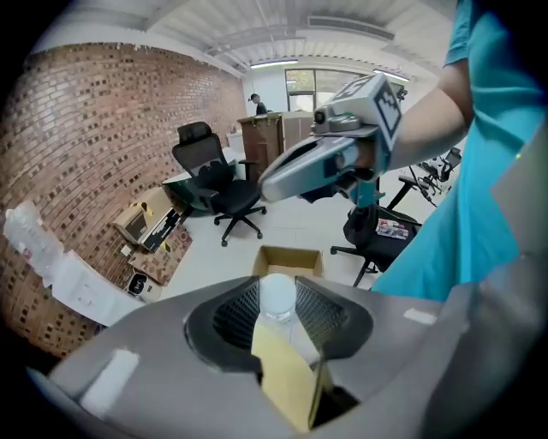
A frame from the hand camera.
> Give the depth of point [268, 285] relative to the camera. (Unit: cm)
10.2 cm
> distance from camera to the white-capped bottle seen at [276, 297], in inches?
3.9 in
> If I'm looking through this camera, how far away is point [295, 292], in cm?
10.0 cm
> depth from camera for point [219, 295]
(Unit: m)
0.069 m
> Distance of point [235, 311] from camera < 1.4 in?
nope
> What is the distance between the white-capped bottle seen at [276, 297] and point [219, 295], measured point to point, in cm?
5.0 cm
